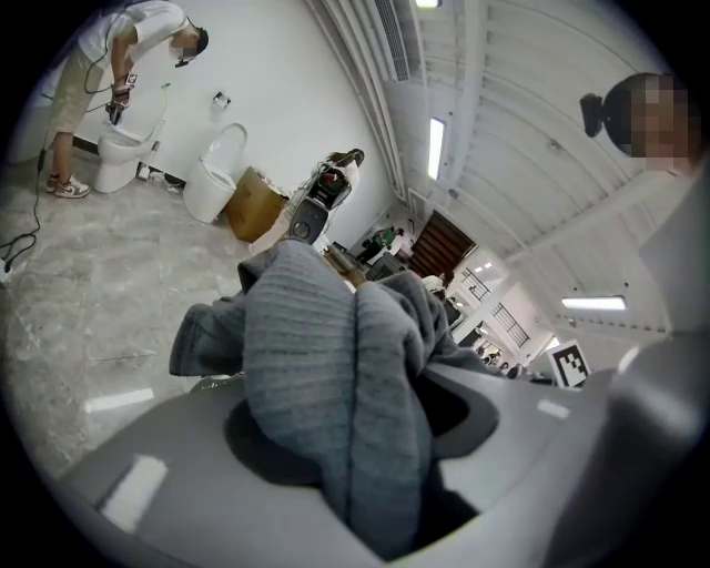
Does this frame include the ceiling lights? Return JSON. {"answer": true}
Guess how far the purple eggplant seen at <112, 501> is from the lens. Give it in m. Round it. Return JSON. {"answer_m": null}
